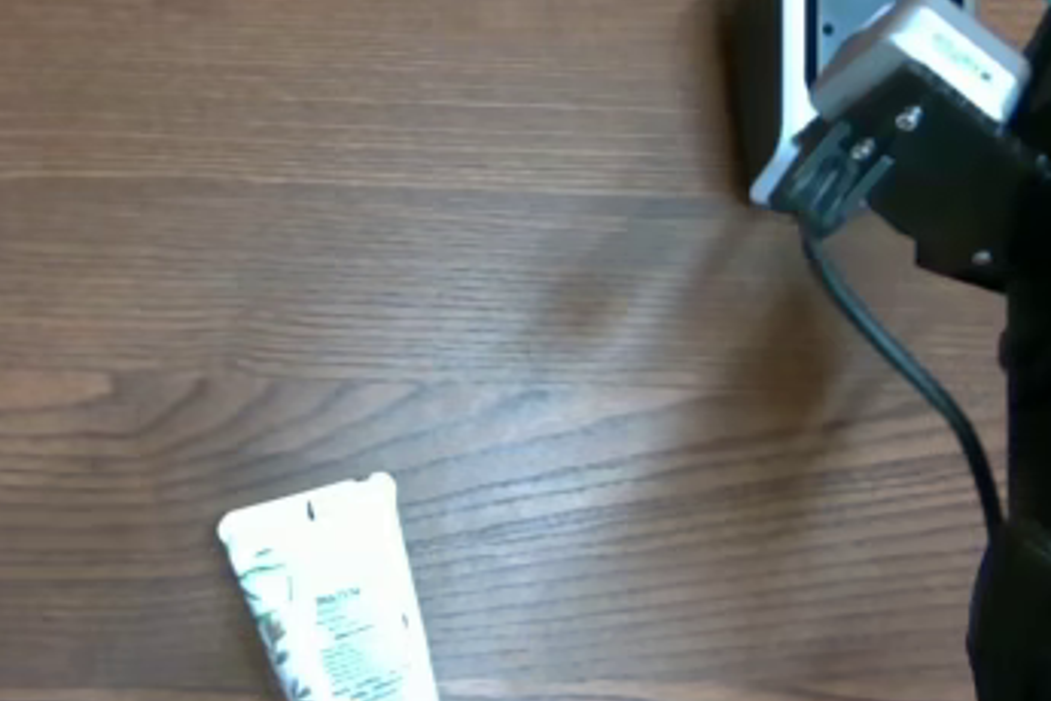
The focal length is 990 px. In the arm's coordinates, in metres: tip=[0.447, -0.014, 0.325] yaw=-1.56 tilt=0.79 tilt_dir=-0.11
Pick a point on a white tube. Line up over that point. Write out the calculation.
White tube: at (315, 544)
Where the gripper would land: (335, 563)
Gap right in the picture ≈ -0.008 m
Gap up in the picture ≈ 0.007 m
Picture right, in the arm's axes = (cos(yaw), sin(yaw)) = (cos(-1.56), sin(-1.56)) = (0.011, -1.000)
Picture up, in the arm's axes = (-sin(yaw), cos(yaw)) = (1.000, 0.011)
Move = gap right × picture right + gap up × picture up = -0.008 × (0.011, -1.000) + 0.007 × (1.000, 0.011) = (0.007, 0.008) m
Target = tip + move = (0.447, -0.014) + (0.007, 0.008) = (0.454, -0.006) m
Distance to move = √(0.007² + 0.008²) = 0.011 m
Lined up to begin with (within 0.02 m)? 0.011 < 0.02, so yes
